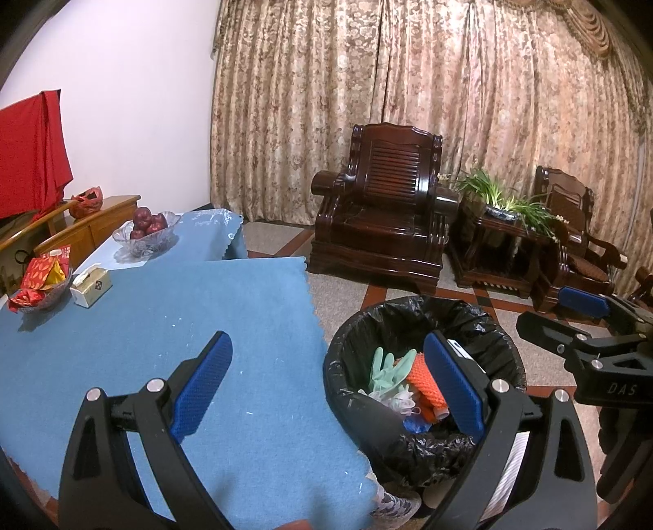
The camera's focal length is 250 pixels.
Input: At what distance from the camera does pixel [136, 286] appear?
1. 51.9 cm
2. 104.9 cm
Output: 1. 51.9 cm
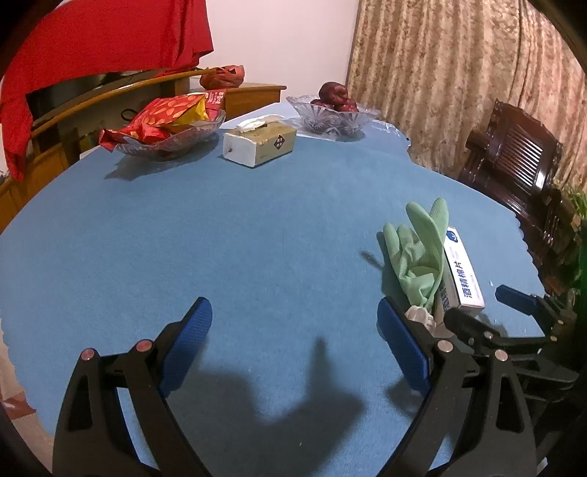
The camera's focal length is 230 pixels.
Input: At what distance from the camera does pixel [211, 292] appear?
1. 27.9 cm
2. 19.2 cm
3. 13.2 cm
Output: 2. 19.2 cm
